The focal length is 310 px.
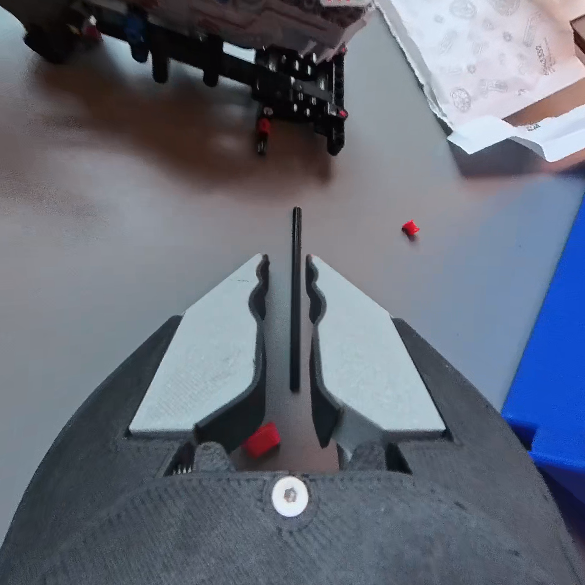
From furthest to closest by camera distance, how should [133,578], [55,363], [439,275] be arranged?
[439,275], [55,363], [133,578]

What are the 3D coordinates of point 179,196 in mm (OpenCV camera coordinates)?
(-58, -49, 154)

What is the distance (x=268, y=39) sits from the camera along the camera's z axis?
0.135 metres

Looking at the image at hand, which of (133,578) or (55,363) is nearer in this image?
(133,578)

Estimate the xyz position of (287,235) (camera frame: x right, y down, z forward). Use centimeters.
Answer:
(-0.3, -3.2, 16.6)

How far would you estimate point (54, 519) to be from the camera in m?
0.050

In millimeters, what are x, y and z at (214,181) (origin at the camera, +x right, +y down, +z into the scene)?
(-42, -60, 161)

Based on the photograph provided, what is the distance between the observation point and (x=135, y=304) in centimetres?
13.7

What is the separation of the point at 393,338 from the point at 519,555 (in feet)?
0.163

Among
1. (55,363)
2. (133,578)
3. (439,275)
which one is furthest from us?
(439,275)

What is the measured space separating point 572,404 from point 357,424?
0.139 m

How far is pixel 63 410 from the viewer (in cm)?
12.1

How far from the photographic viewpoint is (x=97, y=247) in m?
0.138

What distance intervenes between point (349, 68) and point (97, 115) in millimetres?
163

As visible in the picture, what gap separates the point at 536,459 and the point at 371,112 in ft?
0.702

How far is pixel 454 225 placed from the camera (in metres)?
0.201

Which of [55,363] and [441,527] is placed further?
[55,363]

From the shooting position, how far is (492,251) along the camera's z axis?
0.205 metres

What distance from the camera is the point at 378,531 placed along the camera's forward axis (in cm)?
4.7

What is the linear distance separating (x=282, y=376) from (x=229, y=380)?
77 millimetres

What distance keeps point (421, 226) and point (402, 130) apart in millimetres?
71

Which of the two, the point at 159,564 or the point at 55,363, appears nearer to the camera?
the point at 159,564

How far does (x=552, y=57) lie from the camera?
9.50 inches
